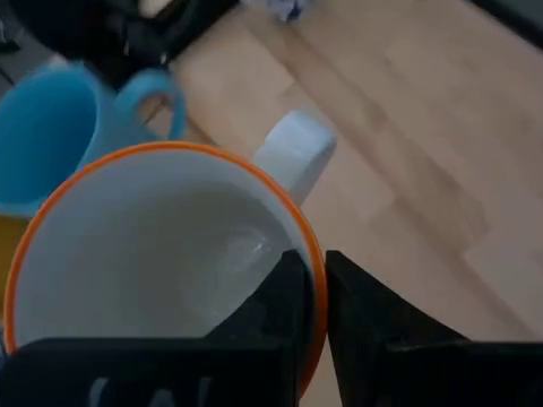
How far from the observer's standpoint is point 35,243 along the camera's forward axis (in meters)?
0.106

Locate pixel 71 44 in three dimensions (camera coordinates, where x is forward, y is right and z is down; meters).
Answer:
(0.437, -0.234, -0.187)

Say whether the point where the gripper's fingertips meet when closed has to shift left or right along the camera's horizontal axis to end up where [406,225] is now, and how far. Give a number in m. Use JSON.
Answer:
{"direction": "right", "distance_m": 0.119}

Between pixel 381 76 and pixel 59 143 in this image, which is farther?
pixel 381 76

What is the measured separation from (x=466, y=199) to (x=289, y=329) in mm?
336

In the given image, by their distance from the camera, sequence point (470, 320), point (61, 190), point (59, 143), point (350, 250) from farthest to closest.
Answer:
point (350, 250) > point (470, 320) > point (59, 143) > point (61, 190)

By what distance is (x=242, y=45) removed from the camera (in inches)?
19.55

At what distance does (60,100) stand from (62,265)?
0.163m

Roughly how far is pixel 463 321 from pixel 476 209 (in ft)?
0.341

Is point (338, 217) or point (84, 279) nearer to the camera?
point (84, 279)

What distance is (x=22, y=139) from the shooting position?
23.2 centimetres

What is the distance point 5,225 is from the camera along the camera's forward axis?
0.229 meters

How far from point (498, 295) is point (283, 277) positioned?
1.002ft

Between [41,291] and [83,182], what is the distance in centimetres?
3.3

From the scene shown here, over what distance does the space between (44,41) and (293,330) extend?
476mm

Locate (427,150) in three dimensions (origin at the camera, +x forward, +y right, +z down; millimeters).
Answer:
(370, 160, -54)

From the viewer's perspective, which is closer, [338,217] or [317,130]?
[317,130]

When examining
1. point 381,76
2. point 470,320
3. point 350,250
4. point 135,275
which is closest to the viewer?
point 135,275

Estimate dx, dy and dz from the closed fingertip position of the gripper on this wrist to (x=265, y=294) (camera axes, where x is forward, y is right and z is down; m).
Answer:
(-0.033, -0.016, -0.001)

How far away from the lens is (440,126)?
0.372 m

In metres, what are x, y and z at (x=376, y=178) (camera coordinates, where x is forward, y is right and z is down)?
(0.380, 0.110, -0.027)

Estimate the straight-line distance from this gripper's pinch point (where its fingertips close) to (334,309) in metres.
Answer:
0.023

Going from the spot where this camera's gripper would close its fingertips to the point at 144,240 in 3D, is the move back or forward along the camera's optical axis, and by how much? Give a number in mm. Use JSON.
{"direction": "forward", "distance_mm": 22}

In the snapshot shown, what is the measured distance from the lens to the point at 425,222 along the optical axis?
349 millimetres

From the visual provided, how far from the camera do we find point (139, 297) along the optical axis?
134 millimetres

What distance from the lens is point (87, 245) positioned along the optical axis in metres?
0.118

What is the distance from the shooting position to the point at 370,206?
37.3cm
